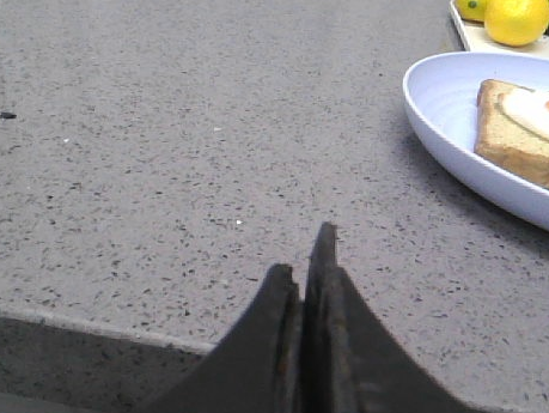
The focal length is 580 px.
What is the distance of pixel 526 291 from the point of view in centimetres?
23.3

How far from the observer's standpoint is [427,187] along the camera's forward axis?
0.294m

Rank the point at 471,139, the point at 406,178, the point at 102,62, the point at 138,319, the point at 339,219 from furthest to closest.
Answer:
the point at 102,62 > the point at 471,139 > the point at 406,178 > the point at 339,219 > the point at 138,319

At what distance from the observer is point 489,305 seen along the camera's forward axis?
0.728 ft

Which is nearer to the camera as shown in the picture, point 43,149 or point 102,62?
point 43,149

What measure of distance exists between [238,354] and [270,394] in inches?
0.52

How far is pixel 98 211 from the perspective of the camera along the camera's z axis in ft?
0.796

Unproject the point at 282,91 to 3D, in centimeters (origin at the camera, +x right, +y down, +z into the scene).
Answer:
(0.5, -7.5, 37.7)

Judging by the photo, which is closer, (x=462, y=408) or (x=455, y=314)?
(x=462, y=408)

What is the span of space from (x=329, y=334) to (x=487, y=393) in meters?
0.118

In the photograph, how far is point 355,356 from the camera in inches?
3.22

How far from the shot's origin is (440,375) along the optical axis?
0.190m

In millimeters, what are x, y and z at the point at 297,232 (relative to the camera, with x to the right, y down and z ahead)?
(10, 11, 246)

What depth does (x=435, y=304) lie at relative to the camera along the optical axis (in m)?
0.219

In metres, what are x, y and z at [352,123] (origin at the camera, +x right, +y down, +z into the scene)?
(0.047, -0.050, 0.349)

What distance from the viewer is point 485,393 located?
18.7 centimetres

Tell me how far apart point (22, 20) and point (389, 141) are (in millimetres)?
274

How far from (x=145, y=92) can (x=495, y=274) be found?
0.721ft

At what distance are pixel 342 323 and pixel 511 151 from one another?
0.229 m

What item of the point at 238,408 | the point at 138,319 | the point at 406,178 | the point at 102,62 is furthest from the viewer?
the point at 102,62

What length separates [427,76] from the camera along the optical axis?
0.367 meters

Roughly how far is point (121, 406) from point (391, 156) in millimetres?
188

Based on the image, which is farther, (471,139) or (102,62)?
(102,62)
